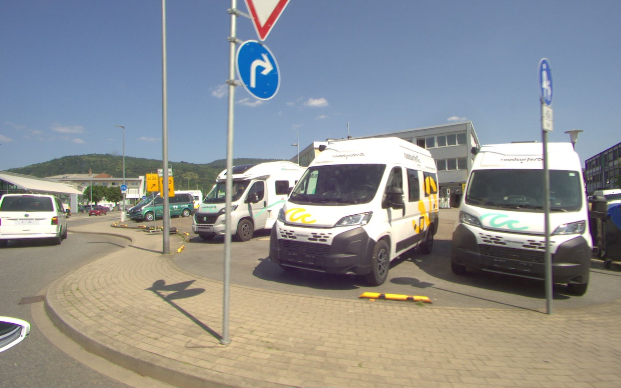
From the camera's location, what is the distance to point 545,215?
16.7 feet

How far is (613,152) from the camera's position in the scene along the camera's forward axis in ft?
200

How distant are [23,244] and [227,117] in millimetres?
13996

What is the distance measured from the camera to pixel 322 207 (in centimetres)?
530

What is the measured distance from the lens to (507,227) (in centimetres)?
519

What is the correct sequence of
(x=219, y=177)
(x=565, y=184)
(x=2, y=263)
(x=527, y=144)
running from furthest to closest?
1. (x=219, y=177)
2. (x=2, y=263)
3. (x=565, y=184)
4. (x=527, y=144)

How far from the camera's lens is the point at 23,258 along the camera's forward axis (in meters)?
9.10

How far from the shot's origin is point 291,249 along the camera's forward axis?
5.12 metres

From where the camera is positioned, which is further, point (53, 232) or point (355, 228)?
point (53, 232)

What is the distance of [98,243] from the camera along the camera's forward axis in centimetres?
1284

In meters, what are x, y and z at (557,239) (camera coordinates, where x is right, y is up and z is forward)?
(3.70, -0.57, 4.76)

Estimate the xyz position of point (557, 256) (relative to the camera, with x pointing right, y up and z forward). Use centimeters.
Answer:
(356, -79, 459)

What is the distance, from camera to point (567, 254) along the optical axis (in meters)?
4.66

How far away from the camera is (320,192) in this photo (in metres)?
7.08

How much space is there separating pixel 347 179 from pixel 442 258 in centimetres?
306

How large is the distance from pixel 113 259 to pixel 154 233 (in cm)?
837

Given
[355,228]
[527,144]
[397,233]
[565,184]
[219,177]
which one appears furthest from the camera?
[219,177]

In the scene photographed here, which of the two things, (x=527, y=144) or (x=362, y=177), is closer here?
(x=527, y=144)

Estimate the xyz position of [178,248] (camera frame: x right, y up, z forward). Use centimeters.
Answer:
(-396, -139, 950)

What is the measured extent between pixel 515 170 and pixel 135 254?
31.1 ft

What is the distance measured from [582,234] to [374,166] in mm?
3339

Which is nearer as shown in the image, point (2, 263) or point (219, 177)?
point (2, 263)

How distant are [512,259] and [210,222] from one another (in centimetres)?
846
